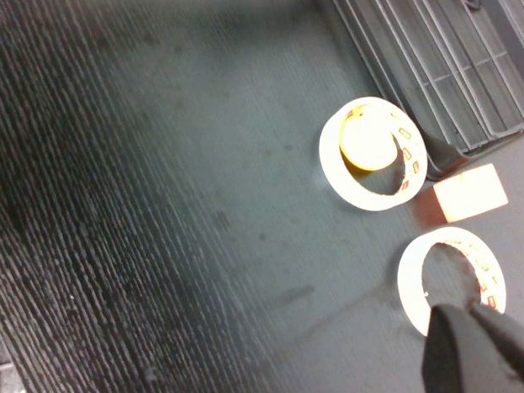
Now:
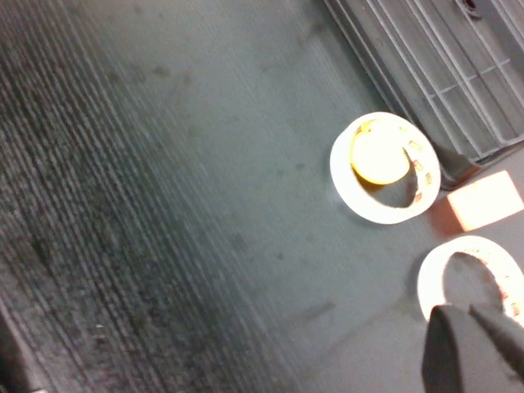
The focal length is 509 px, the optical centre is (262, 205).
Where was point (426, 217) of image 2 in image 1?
[410, 206]
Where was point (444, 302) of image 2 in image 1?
[423, 293]
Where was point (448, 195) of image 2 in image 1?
[434, 185]
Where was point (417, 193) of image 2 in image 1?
[404, 181]
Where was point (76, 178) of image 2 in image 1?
[57, 144]
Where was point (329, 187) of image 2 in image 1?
[316, 170]
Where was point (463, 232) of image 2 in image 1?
[445, 223]
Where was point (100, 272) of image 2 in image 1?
[76, 242]
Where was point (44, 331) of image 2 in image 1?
[15, 299]
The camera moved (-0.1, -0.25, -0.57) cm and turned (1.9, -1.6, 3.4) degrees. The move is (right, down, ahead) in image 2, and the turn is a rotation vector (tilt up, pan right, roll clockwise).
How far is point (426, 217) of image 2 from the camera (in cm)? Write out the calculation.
Same point in image 1: (410, 206)
Lens distortion: small
With the camera's turn undone = (410, 206) rotated by (-1.9, 1.6, -3.4) degrees = (426, 214)
Shift in y = 214 - 217 = -3 px, too small to triangulate
Depth by eye ≈ 43.4 cm
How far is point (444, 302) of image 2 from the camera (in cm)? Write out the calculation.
Same point in image 1: (423, 293)
Lens distortion: small
With the camera's turn undone = (423, 293) rotated by (-1.9, 1.6, -3.4) degrees = (445, 301)
Shift in x = 445 - 444 = 1 px, too small to triangulate
Depth by eye ≈ 39.5 cm
